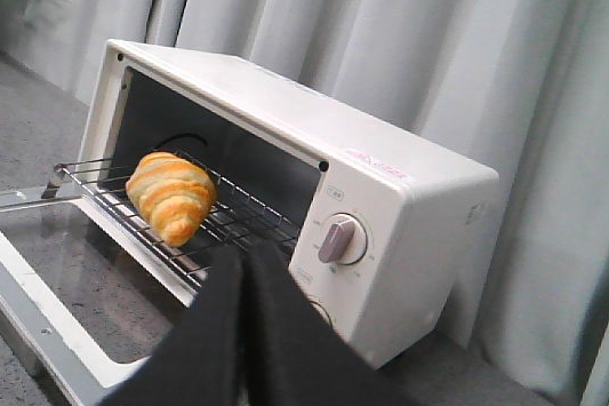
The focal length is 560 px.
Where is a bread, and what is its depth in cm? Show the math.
Pixel: (174, 194)
Endpoints: (149, 225), (191, 163)
Span in pixels = √((191 − 149)² + (225 − 163)²) = 75 px
Actual span ≈ 7.1 cm
Depth = focal length × actual span ÷ span in pixels = 560 × 7.1 ÷ 75 = 53.0 cm
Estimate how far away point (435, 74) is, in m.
0.670
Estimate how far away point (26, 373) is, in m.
0.398
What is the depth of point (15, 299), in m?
0.415
